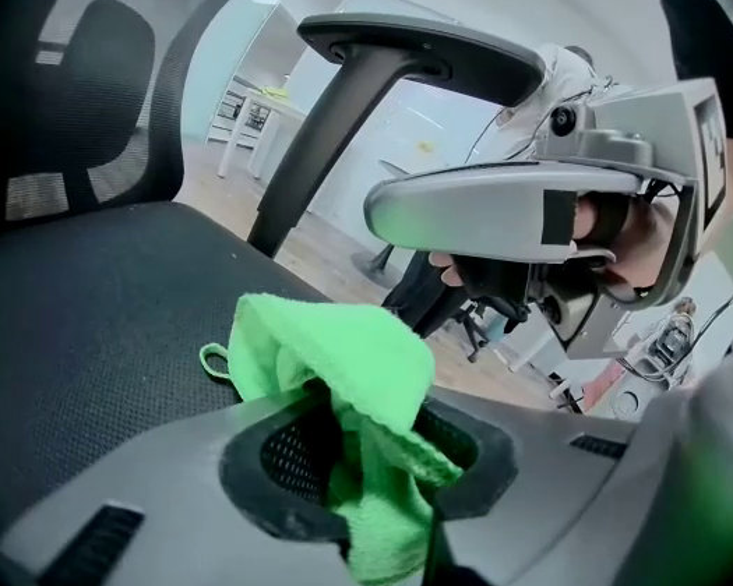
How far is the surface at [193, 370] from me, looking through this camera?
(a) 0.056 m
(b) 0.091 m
(b) 0.091 m

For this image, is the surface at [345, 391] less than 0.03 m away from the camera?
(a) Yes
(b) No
(b) No

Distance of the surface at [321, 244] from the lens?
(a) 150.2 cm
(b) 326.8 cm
(a) 150.2 cm

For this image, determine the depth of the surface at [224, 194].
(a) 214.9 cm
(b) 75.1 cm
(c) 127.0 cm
(c) 127.0 cm

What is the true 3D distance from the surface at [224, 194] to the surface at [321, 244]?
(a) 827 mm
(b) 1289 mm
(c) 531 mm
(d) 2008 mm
(a) 827 mm

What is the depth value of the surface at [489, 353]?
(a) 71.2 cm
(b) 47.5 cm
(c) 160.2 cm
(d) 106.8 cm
(c) 160.2 cm

